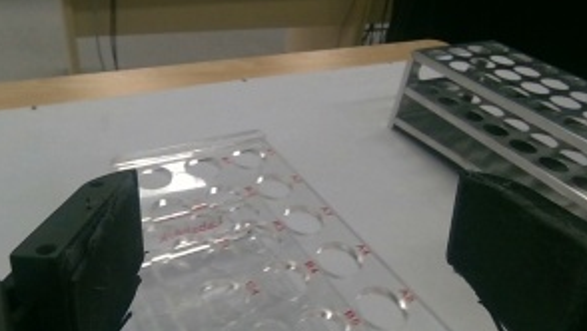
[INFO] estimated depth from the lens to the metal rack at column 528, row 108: 0.298 m
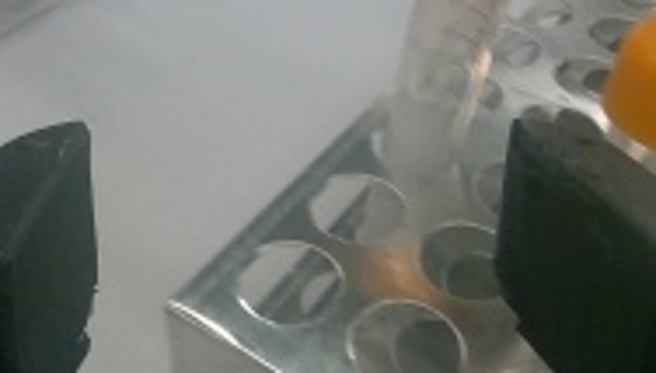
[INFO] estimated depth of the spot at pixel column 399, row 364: 0.130 m
